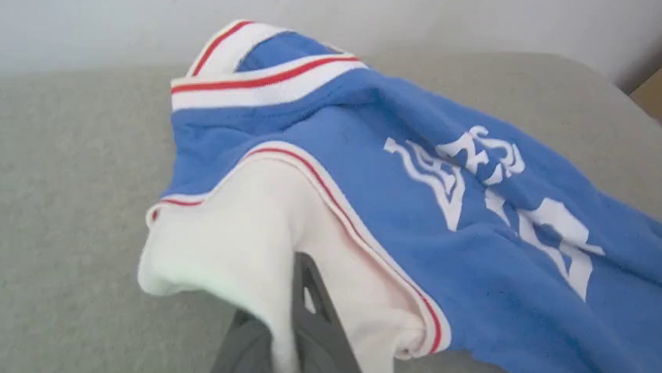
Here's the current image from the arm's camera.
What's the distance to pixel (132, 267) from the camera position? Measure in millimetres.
166 millimetres
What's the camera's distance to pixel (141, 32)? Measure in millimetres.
369 millimetres
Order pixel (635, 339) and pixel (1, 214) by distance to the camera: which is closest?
pixel (1, 214)
